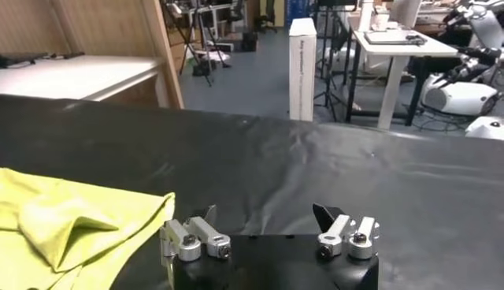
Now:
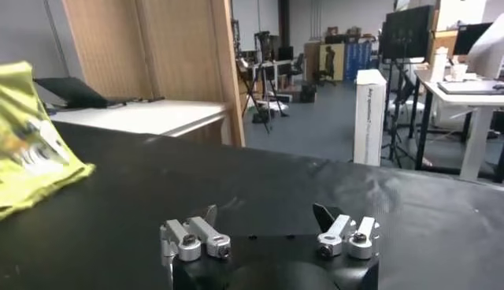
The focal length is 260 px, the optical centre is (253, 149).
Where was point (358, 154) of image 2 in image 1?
[293, 105]
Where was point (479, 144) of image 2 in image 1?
[394, 91]
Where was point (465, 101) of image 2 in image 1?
[383, 51]
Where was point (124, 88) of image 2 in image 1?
[28, 41]
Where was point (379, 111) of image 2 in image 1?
[311, 63]
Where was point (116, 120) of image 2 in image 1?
[24, 83]
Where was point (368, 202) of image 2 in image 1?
[289, 156]
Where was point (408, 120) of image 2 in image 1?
[342, 68]
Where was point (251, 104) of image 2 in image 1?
[190, 55]
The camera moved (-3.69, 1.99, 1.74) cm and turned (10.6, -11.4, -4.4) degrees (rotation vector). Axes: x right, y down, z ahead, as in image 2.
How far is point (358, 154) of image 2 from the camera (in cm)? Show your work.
Same point in image 1: (293, 105)
Lens distortion: small
Corrected for the turn = (293, 105) rotated by (-10.6, 11.4, 4.4) degrees = (349, 158)
Parallax in x = 349 - 358 = -9 px, too small to triangulate
Depth by eye ≈ 120.1 cm
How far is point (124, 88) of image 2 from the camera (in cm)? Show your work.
Same point in image 1: (28, 41)
Lens distortion: small
Corrected for the turn = (28, 41) rotated by (-10.6, 11.4, 4.4) degrees = (121, 92)
Parallax in y = 92 - 88 = 4 px, too small to triangulate
Depth by eye ≈ 216.3 cm
